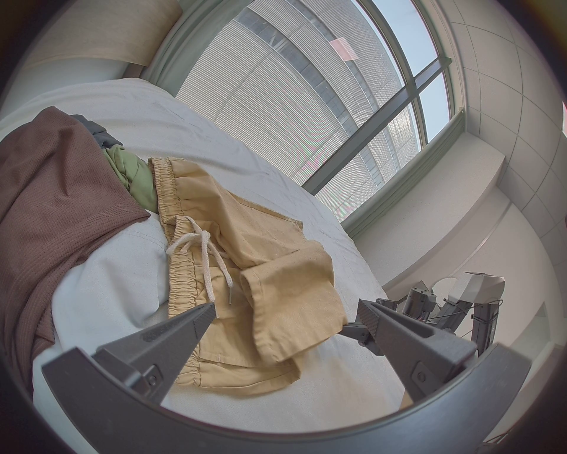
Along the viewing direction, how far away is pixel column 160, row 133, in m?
0.292 m.

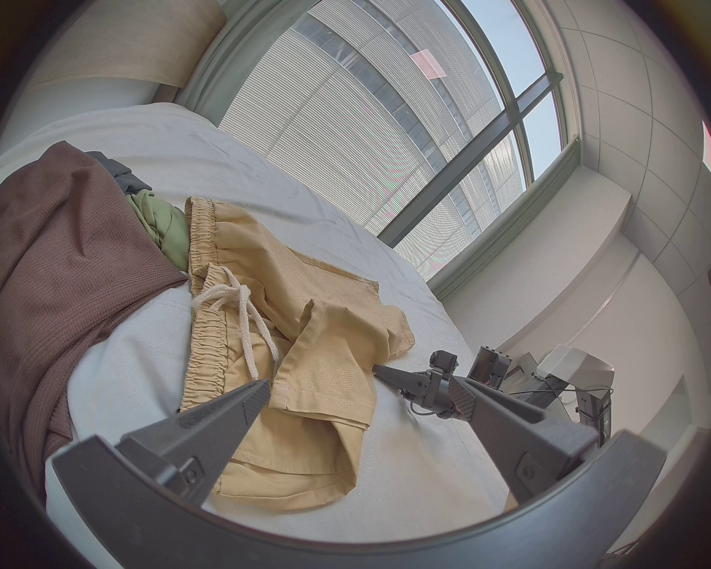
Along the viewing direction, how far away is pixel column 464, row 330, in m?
1.671 m.

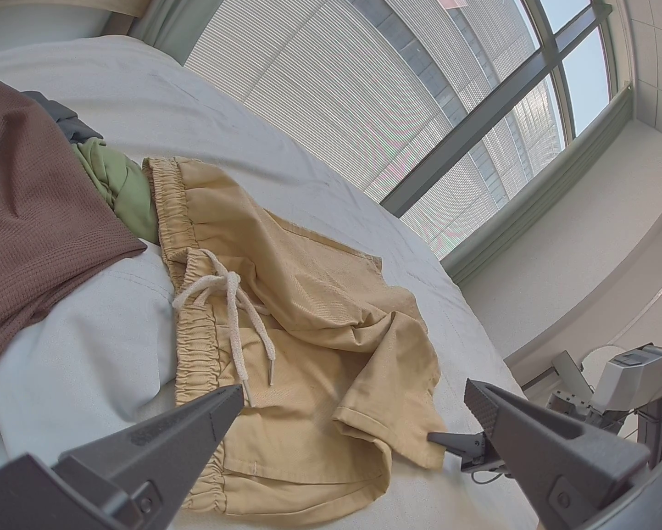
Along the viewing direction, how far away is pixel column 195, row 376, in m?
0.135 m.

